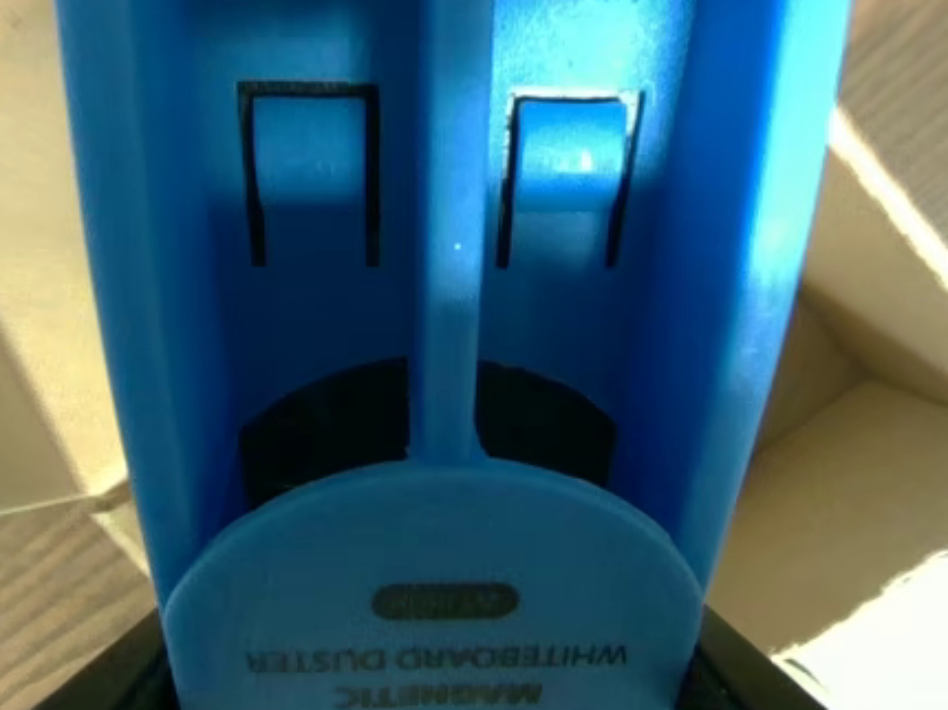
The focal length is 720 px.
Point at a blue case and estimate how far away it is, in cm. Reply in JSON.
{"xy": [450, 175], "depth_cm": 5.4}
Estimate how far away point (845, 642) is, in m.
0.26
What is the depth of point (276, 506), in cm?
6.1
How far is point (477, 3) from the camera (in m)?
0.05
